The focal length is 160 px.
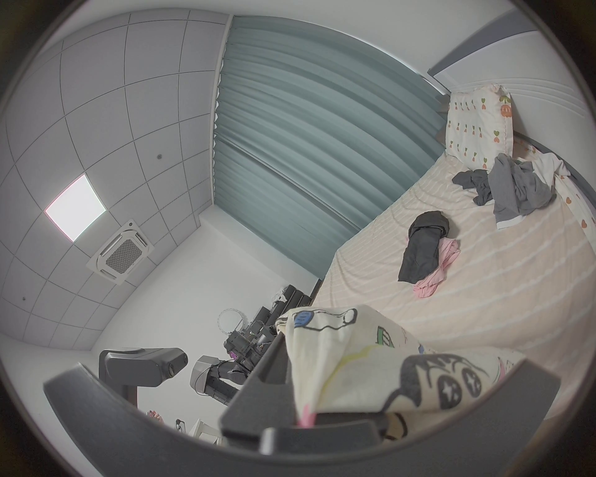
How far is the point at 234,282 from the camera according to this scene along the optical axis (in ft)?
9.94

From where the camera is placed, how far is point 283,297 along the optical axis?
292.6cm

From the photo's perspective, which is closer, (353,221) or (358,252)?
(358,252)

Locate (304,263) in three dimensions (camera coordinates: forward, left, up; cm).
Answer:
(319.5, -13.7, -49.6)

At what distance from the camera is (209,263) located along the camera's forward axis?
303.9cm

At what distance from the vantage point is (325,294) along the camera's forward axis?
1474 mm

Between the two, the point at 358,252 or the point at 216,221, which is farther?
the point at 216,221

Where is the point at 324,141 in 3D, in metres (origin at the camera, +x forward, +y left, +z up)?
(1.513, -0.283, 1.020)

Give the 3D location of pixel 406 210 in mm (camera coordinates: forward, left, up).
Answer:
(1025, -792, 211)

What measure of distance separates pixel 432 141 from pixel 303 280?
3.00 m

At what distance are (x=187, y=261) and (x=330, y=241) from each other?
284.4cm

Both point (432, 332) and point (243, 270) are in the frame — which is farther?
point (243, 270)

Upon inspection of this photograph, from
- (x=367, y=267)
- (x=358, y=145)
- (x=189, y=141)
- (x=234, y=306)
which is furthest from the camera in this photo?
(x=234, y=306)

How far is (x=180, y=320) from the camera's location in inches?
93.62

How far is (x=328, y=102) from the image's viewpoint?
3.992ft

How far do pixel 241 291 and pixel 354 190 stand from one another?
267.7 cm

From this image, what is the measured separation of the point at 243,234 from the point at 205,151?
5.744ft

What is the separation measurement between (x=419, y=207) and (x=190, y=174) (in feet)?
9.85

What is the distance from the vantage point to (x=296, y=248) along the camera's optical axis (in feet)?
9.79

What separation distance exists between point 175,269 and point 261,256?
1812 millimetres

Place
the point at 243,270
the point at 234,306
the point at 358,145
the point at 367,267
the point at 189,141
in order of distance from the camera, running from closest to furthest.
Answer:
1. the point at 367,267
2. the point at 358,145
3. the point at 189,141
4. the point at 234,306
5. the point at 243,270

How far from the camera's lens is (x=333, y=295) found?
4.297ft

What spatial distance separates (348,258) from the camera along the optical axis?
155.5 centimetres
